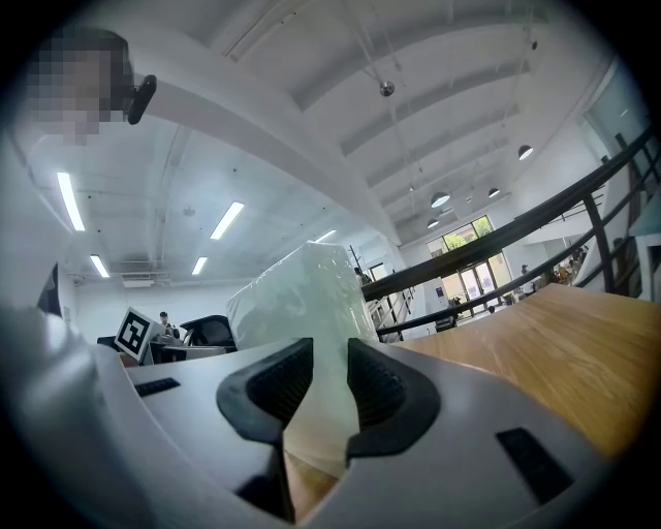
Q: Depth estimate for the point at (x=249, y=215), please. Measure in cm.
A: Its depth is about 388.4 centimeters.
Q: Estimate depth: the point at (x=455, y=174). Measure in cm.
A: Maybe 421.6 centimeters.
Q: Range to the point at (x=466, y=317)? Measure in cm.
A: Around 582.8 centimeters.
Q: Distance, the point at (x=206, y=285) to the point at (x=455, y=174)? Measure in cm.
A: Just about 1022.9 centimeters.
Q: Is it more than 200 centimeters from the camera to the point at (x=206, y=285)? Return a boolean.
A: True
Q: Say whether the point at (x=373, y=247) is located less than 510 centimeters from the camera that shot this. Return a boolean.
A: False
